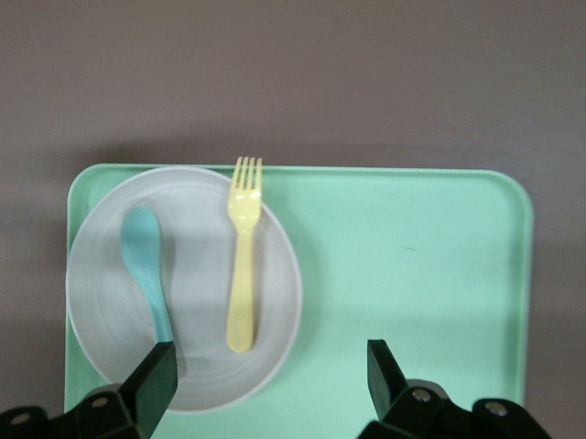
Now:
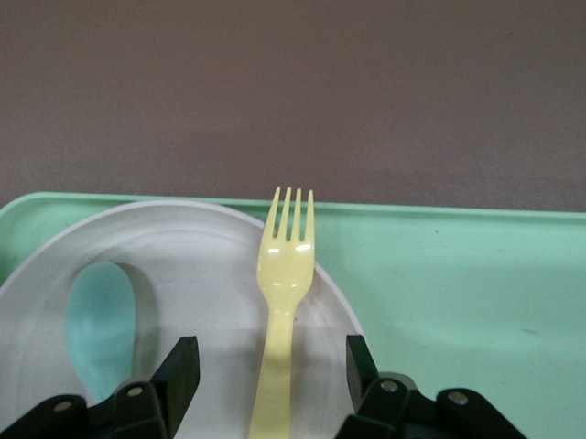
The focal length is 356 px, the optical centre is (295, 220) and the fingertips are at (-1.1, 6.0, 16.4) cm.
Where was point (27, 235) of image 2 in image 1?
[94, 191]
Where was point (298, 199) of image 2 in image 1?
[252, 164]
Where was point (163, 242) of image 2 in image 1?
[175, 193]
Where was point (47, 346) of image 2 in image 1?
[110, 258]
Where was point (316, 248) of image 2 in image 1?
[263, 194]
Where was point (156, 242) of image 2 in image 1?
[171, 193]
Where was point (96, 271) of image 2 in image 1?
[136, 212]
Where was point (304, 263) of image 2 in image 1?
[255, 203]
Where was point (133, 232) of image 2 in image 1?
[156, 187]
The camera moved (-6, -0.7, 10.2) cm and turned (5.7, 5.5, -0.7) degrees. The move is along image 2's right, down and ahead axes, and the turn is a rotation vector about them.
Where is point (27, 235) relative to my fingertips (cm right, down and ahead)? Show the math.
In image 1: (94, 191)
Lens distortion: small
Corrected for the turn = (94, 191) rotated by (-5.7, -5.5, 0.7) degrees = (47, 223)
Parallax in x = 47 − 27 = 20 px
Pixels from centre = 47 − 295 = -248 px
Depth = (focal length × move right − pixels from centre × move ahead) / parallax = (356 × (-6) − (-248) × 10.2) / 20 = (-2136 − (-2529.6)) / 20 = 393.6 / 20 = 19.7 cm
Right of the camera ≈ -15.1 cm
Down from the camera ≈ 0.8 cm
From the fingertips = (right, down, depth) − fingertips = (-15.1, 0.8, 19.7) − (-1.1, 6.0, 16.4) = (-14.0, -5.2, 3.3) cm
Would closing now pinch that exact spot? no
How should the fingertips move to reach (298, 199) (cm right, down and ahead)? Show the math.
In image 1: (252, 164)
Lens distortion: small
Corrected for the turn = (252, 164) rotated by (-5.7, -5.5, 0.7) degrees = (218, 199)
Parallax in x = 218 − 298 = -80 px
Pixels from centre = 218 − 295 = -77 px
Depth = (focal length × move right − pixels from centre × move ahead) / parallax = (356 × (-6) − (-77) × 10.2) / (-80) = (-2136 − (-785.4)) / (-80) = -1350.6 / (-80) = 16.9 cm
Right of the camera = (x − centre x) × depth / focal length = (298 − 295) × 16.9 / 356 = 0.1 cm
Down from the camera = (y − centre y) × depth / focal length = (199 − 220) × 16.9 / 356 = -1.0 cm
From the fingertips = (right, down, depth) − fingertips = (0.1, -1.0, 16.9) − (-1.1, 6.0, 16.4) = (1.2, -7.0, 0.5) cm
Would closing now pinch that exact spot? no
